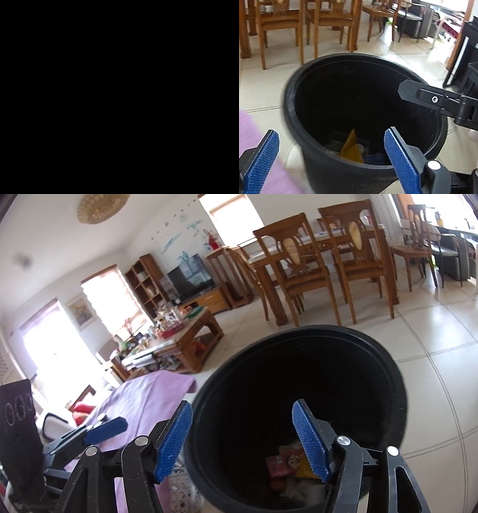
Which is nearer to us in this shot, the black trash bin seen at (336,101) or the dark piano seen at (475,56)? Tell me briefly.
The black trash bin, by the look of it.

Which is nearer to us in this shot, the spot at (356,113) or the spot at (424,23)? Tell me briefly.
The spot at (356,113), by the look of it.

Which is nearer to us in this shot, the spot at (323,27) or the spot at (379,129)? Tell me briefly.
The spot at (379,129), by the look of it.

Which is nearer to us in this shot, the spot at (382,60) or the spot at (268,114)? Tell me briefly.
The spot at (382,60), by the look of it.

